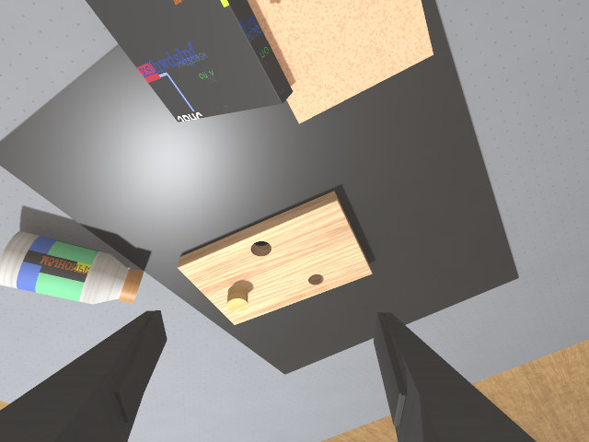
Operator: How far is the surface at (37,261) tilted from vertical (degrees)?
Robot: Approximately 36 degrees.
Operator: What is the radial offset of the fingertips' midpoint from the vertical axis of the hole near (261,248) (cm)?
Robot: Approximately 12.6 centimetres.
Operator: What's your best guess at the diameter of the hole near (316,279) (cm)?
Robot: Approximately 1.6 centimetres.
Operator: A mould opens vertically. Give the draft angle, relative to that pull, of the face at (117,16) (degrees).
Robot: Approximately 50 degrees.
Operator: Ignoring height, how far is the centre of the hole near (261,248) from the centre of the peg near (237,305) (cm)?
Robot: Approximately 6.4 centimetres.
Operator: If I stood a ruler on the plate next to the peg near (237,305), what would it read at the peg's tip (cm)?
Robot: Approximately 1.8 centimetres.
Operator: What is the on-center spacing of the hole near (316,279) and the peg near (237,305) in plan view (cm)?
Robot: Approximately 8.2 centimetres.
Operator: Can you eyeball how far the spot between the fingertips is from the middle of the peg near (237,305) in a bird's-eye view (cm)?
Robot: Approximately 18.7 centimetres.
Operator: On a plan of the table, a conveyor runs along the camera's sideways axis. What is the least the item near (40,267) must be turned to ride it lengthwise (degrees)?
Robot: Approximately 27 degrees.
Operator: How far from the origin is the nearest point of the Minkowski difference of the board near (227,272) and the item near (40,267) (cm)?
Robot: Approximately 3.1 centimetres.
